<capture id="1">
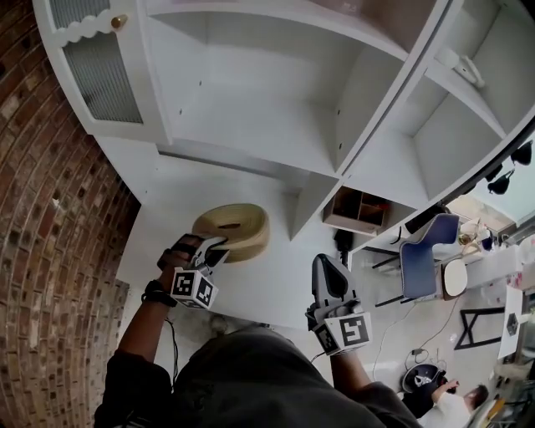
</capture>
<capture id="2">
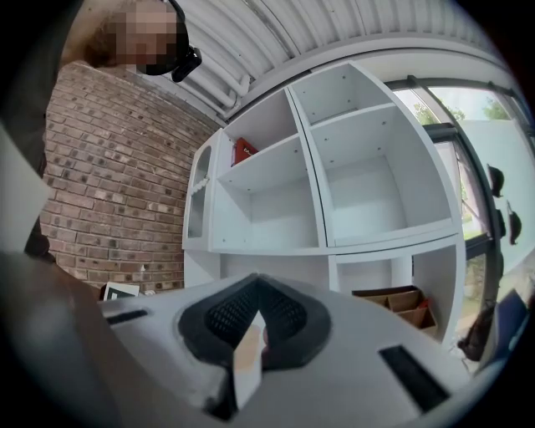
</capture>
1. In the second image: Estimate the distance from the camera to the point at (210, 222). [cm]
Looks like 47.8 centimeters.
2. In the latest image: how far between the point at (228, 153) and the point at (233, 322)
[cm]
It comes to 69.9 centimeters.
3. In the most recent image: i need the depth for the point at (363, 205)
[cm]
Roughly 38.2 centimeters.
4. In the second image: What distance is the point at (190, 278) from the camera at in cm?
Roughly 59.7 centimeters from the viewpoint.
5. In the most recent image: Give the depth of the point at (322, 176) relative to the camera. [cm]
It's 26.8 centimeters away.
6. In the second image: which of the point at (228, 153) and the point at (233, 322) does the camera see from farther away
The point at (228, 153) is the more distant one.
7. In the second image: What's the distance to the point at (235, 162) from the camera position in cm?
It's 60.7 centimeters away.
